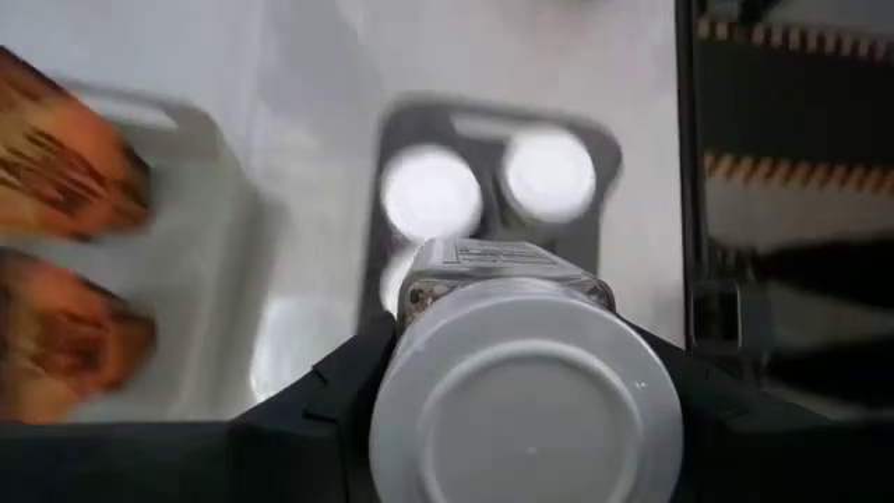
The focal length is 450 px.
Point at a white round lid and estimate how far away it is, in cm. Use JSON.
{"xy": [525, 414], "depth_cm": 6.6}
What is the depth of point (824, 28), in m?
0.410
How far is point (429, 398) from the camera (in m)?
0.065
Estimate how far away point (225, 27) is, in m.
0.326
